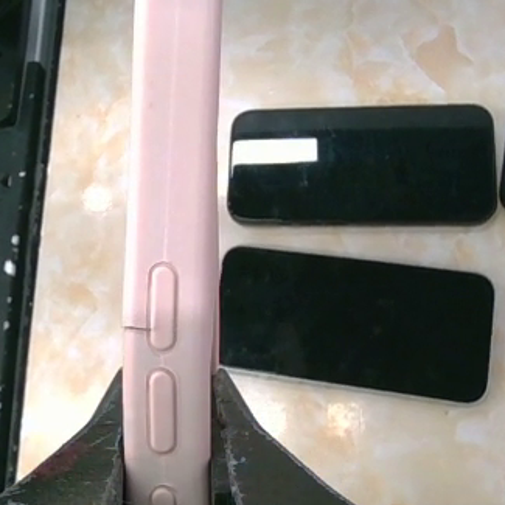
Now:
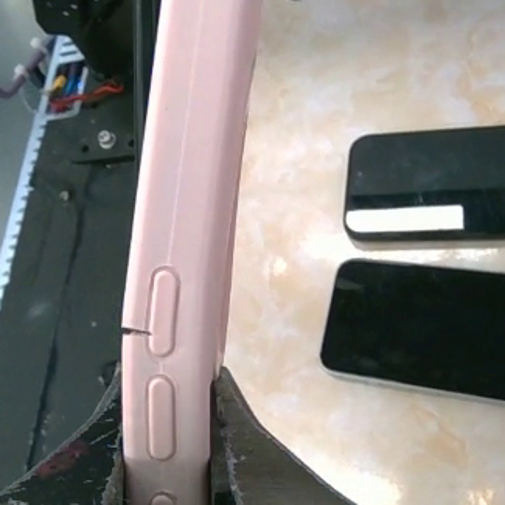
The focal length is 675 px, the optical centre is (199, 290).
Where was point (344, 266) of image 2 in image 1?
[230, 253]
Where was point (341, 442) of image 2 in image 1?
hidden
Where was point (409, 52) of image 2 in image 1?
[290, 18]
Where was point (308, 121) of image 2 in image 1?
hidden
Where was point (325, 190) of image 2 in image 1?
hidden
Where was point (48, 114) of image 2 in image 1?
out of view
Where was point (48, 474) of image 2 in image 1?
on the gripper
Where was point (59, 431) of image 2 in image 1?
out of view
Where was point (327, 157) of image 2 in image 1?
hidden
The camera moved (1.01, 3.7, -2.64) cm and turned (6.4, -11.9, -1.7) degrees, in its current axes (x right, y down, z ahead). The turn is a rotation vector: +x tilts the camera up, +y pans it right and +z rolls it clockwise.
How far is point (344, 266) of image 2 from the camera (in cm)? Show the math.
Same point in image 1: (230, 253)
Lens distortion: small
With the camera's turn undone = (230, 253) rotated by (-6.4, 11.9, 1.7) degrees = (374, 332)
Parallax in y = 332 - 266 = 66 px
Pixels from centre = 332 - 290 = 42 px
Depth = (focal length · move down - pixels from centre · move ahead) / parallax = (675 · 3.7 - 42 · (-2.64)) / 66 = (2497.5 - (-110.88)) / 66 = 2608.38 / 66 = 39.5 cm
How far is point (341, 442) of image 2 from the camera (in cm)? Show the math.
Same point in image 1: hidden, so can't triangulate
Estimated depth ≈ 36.8 cm
